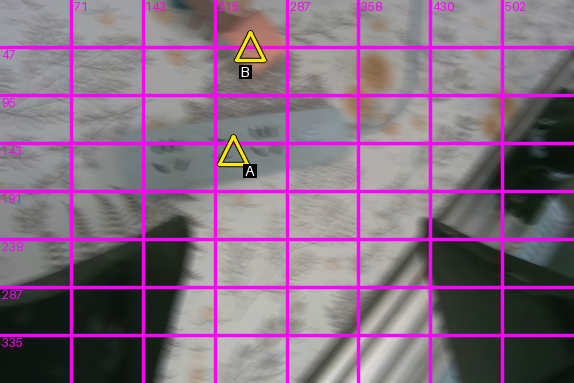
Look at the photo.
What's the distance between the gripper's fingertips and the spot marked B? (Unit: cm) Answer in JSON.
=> {"result_cm": 19.1}
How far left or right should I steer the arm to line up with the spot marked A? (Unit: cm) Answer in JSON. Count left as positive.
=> {"left_cm": 5.2}
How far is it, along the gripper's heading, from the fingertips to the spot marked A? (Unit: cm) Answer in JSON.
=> {"result_cm": 10.7}
